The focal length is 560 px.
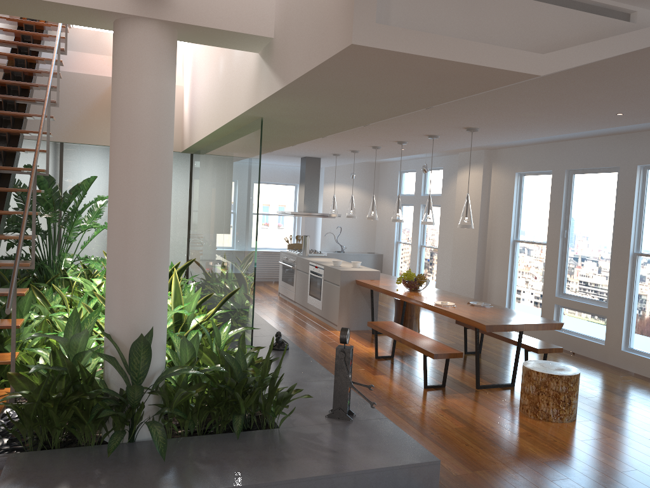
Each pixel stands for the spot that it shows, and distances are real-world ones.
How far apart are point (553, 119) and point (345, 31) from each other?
10.9ft

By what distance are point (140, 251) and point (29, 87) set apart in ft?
11.0

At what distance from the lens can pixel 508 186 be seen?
27.6 feet

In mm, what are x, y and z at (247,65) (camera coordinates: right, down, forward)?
(-511, -1169, 3696)

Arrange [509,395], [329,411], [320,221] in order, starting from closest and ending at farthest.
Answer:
[329,411] → [509,395] → [320,221]

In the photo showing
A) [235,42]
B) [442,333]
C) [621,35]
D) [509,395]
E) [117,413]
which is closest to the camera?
[621,35]

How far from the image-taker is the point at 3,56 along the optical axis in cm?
554

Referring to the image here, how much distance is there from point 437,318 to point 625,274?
317 centimetres

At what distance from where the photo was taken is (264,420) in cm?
327

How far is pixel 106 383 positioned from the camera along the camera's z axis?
3030 millimetres

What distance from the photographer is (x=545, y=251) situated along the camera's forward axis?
25.6ft

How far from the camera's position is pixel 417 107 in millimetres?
3234

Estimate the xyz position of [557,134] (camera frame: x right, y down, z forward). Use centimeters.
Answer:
(234, -110, 567)

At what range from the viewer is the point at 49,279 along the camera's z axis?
5677 mm

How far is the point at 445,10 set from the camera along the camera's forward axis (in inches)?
92.4

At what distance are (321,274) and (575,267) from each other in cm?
346

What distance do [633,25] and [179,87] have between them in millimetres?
5521

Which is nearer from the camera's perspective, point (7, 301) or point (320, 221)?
point (7, 301)

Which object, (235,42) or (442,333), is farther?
(442,333)

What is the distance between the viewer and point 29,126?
649cm

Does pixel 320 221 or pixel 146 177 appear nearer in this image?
pixel 146 177

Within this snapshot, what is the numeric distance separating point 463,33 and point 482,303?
415cm

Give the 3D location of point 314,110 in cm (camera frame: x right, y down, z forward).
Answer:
(-7, -84, 355)
